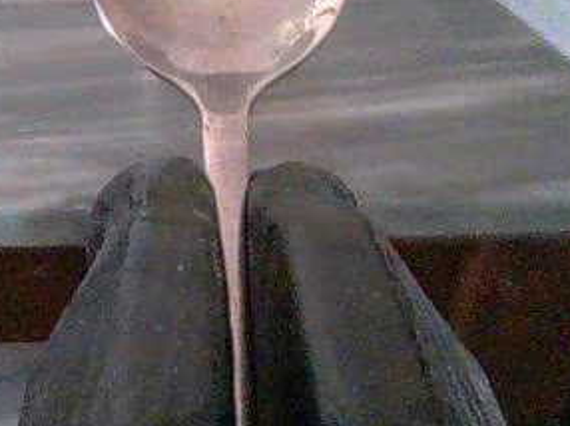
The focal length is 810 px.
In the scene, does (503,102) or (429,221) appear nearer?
(429,221)

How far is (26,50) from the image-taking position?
14.36 inches

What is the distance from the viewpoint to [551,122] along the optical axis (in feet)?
1.142

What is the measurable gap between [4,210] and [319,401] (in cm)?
22.5

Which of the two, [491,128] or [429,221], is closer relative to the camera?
[429,221]

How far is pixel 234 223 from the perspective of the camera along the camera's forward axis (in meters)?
0.106

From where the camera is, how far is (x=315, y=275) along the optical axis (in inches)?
2.83

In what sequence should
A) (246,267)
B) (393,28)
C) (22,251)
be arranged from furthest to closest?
1. (393,28)
2. (22,251)
3. (246,267)

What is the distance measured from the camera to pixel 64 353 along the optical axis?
6.5 cm

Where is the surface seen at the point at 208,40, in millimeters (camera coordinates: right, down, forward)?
(-11, -26, 120)

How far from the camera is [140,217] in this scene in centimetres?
8.0

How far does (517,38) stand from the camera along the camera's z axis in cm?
42.5

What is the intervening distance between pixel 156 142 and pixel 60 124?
4.1cm

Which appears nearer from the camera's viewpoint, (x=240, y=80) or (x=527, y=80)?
(x=240, y=80)

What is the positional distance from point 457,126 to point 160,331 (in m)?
0.288

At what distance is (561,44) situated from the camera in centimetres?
43.2

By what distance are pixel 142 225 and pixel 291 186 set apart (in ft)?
0.071

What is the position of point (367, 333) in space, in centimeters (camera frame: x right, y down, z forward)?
(0.6, 1.0, 6.7)

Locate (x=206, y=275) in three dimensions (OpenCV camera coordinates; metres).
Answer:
(-0.007, 0.006, 0.072)

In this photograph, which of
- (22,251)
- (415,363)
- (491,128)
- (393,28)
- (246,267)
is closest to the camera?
(415,363)

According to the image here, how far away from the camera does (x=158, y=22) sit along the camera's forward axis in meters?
0.120
